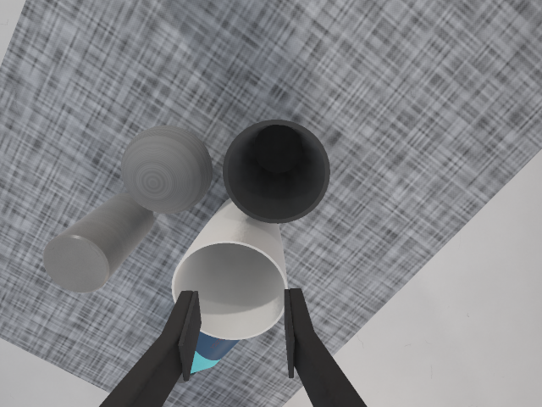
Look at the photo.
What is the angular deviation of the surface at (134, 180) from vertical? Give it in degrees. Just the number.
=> 64
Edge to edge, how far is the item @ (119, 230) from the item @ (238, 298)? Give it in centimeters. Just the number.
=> 5
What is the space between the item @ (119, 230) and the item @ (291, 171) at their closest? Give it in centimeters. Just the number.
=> 9
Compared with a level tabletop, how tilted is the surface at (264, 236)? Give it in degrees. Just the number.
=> 87
